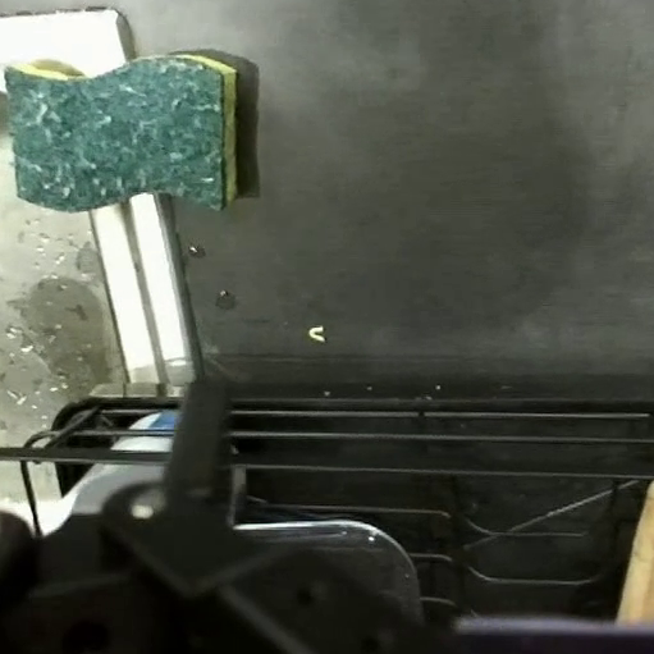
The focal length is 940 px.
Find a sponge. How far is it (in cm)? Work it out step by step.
Pixel: (127, 132)
Opposite edges: (11, 134), (234, 130)
Size in the image = sqrt((234 - 11)^2 + (134 - 130)^2) = 223 px
Physical size ≈ 11.1 cm
Depth = focal length * physical size / size in the image = 940 * 11.1 / 223 = 46.8 cm
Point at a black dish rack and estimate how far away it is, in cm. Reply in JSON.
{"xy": [502, 481], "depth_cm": 48.2}
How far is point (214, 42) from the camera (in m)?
0.460
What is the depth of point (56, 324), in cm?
68.9
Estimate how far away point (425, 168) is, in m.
0.465
